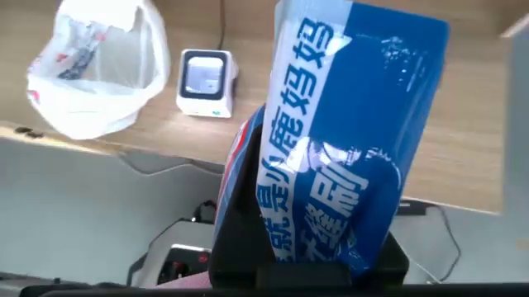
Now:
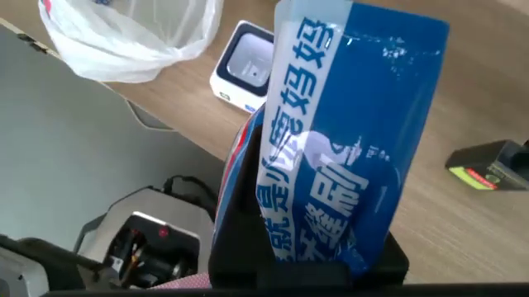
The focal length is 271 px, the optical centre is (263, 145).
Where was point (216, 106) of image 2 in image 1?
[192, 121]
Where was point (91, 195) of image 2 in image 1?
[119, 253]
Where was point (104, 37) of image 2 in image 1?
[86, 101]
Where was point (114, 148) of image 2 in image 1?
[124, 203]
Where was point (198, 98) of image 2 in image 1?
[175, 121]
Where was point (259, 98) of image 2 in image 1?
[219, 101]
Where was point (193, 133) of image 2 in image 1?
[181, 149]
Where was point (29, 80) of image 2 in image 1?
[28, 173]
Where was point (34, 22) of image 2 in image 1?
[27, 114]
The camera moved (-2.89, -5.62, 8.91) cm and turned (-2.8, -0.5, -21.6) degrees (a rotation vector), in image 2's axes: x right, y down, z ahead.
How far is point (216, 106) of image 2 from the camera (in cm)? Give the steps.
Match in image 1: (192, 121)
Lens distortion: small
With the camera's turn undone = (192, 121) rotated by (2.8, 0.5, 21.6) degrees = (210, 84)
Shift in y = 84 - 106 = -22 px
Pixels from centre = 84 - 145 = -61 px
Depth = (focal length × move down - pixels from centre × move ahead) / shift = (271 × (-5.62) - (-61) × 8.91) / (-22) = (-1523.02 - (-543.51)) / (-22) = -979.51 / (-22) = 44.5 cm
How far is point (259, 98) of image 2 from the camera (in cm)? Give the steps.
Match in image 1: (219, 101)
Lens distortion: small
With the camera's turn undone = (219, 101) rotated by (2.8, 0.5, 21.6) degrees = (243, 75)
Shift in y = 75 - 98 = -23 px
Pixels from centre = 75 - 145 = -70 px
Depth = (focal length × move down - pixels from centre × move ahead) / shift = (271 × (-5.62) - (-70) × 8.91) / (-23) = (-1523.02 - (-623.7)) / (-23) = -899.32 / (-23) = 39.1 cm
